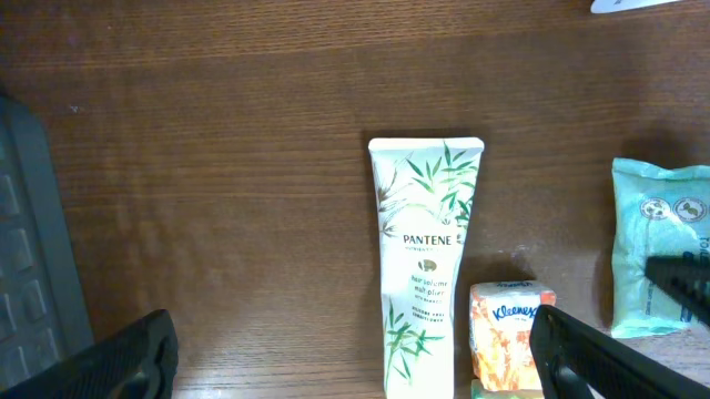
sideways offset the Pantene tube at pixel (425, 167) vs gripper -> Right 4.6 centimetres
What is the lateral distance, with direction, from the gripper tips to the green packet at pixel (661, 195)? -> Right 18.6 centimetres
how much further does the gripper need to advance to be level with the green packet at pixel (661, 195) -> 12.5 centimetres
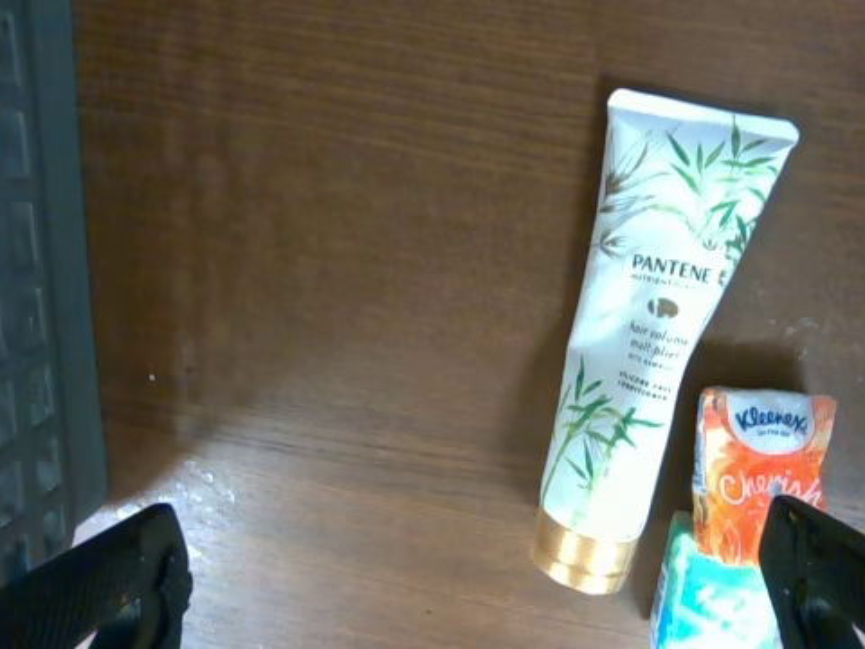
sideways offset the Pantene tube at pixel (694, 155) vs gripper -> Right 8.7 centimetres
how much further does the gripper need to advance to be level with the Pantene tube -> 16.9 centimetres
